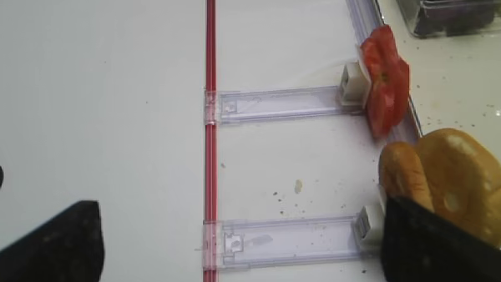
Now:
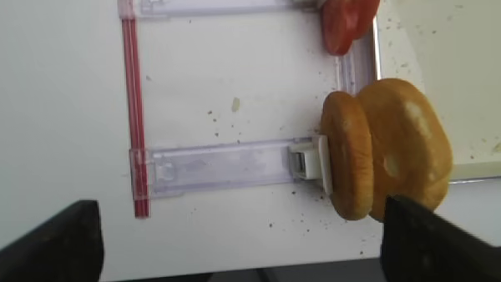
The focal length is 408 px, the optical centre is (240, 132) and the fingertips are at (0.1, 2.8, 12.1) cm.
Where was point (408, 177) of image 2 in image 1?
[468, 202]
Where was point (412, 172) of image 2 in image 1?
[470, 194]
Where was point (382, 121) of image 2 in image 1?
[433, 166]
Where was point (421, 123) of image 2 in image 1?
[464, 146]
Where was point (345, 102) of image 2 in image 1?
[393, 144]
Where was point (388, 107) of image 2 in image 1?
[434, 149]
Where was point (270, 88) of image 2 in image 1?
[329, 173]
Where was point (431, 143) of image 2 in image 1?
[477, 158]
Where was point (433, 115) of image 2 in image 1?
[474, 141]
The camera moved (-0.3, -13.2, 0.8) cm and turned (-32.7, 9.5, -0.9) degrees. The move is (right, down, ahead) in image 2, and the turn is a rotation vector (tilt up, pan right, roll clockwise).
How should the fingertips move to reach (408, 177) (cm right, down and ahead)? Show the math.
In image 1: (468, 202)
Lens distortion: small
With the camera's turn undone = (468, 202) rotated by (32.7, -9.5, 0.9) degrees = (397, -34)
Disparity in y = -34 - 177 = -211 px
Pixels from centre = -34 - 132 = -166 px
Depth = (focal length * move down - pixels from centre * move ahead) / disparity = (408 * (-13.2) - (-166) * 0.8) / (-211) = (-5385.6 - (-132.8)) / (-211) = -5252.8 / (-211) = 24.9 cm
Right of the camera = (x - centre x) * depth / focal length = (408 - 240) * 24.9 / 408 = 10.3 cm
Down from the camera = (y - centre y) * depth / focal length = (177 - 132) * 24.9 / 408 = 2.7 cm
From the fingertips = (right, down, depth) - fingertips = (10.3, 2.7, 24.9) - (0.1, 2.8, 12.1) = (10.2, -0.1, 12.8) cm
Between the fingers? no
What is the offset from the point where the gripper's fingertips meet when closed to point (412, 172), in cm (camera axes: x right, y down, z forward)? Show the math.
In image 1: (470, 194)
Lens distortion: small
With the camera's turn undone = (470, 194) rotated by (32.7, -9.5, 0.9) degrees = (401, -43)
Disparity in y = -43 - 172 = -215 px
Pixels from centre = -43 - 132 = -175 px
Depth = (focal length * move down - pixels from centre * move ahead) / disparity = (408 * (-13.2) - (-175) * 0.8) / (-215) = (-5385.6 - (-140)) / (-215) = -5245.6 / (-215) = 24.4 cm
Right of the camera = (x - centre x) * depth / focal length = (412 - 240) * 24.4 / 408 = 10.3 cm
Down from the camera = (y - centre y) * depth / focal length = (172 - 132) * 24.4 / 408 = 2.4 cm
From the fingertips = (right, down, depth) - fingertips = (10.3, 2.4, 24.4) - (0.1, 2.8, 12.1) = (10.2, -0.4, 12.3) cm
Between the fingers? no
